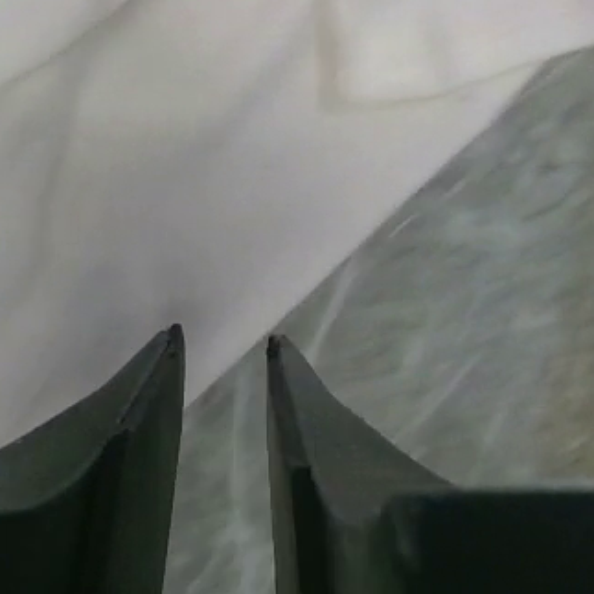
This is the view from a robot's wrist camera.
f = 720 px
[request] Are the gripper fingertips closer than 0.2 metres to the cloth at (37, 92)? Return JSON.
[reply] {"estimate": true}
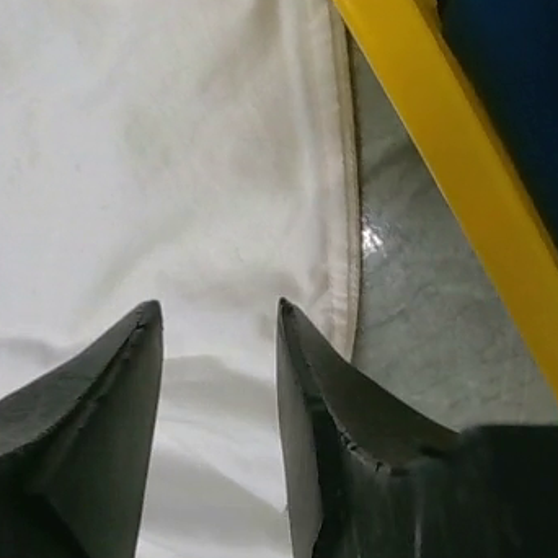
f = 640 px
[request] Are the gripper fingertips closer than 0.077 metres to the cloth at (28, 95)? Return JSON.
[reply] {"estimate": false}
